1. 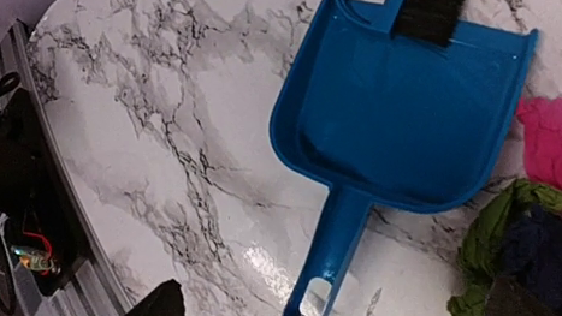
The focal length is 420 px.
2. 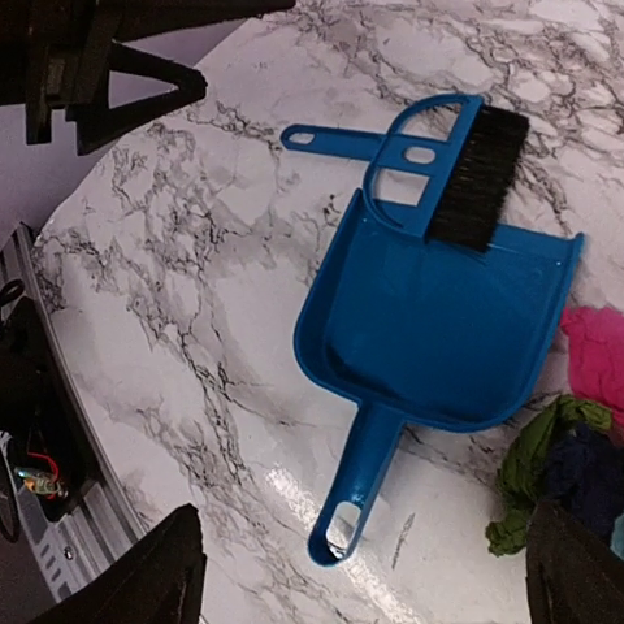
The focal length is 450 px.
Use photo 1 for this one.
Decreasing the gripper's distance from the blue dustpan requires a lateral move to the right.
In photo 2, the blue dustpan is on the right.
